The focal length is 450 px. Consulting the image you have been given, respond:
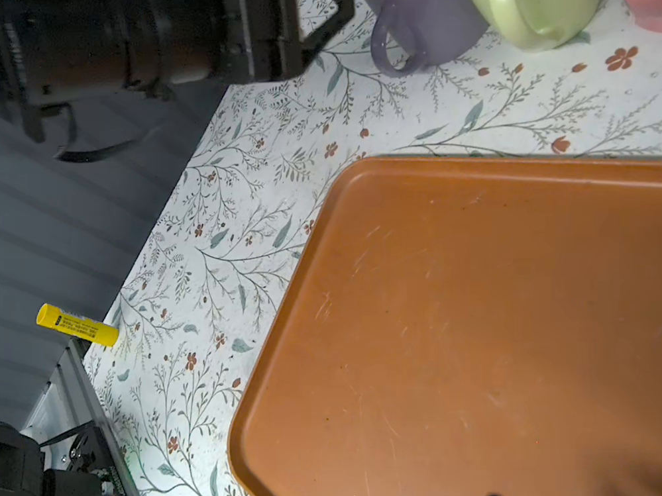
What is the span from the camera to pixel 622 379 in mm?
224

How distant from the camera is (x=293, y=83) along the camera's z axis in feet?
1.776

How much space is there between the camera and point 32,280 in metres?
0.625

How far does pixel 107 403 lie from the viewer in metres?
0.529

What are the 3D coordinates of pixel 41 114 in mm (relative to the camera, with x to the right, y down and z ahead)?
(-138, -59, 204)

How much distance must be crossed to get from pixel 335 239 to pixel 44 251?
1.603 feet

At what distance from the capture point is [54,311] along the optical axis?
1.707ft

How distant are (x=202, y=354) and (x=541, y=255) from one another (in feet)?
1.065

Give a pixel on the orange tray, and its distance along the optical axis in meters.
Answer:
[581, 324], 0.245 meters

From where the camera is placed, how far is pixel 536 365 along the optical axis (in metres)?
0.250

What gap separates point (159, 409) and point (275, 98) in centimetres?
36.6

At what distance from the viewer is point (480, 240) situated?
0.989 ft

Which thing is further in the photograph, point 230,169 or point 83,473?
point 230,169

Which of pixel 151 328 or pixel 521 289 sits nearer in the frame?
pixel 521 289

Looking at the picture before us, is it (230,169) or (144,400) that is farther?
(230,169)

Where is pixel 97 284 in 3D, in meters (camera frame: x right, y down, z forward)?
(-0.376, 0.055, 0.687)

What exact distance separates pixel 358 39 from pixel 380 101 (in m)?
0.104

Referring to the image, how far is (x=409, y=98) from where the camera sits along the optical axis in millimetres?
405
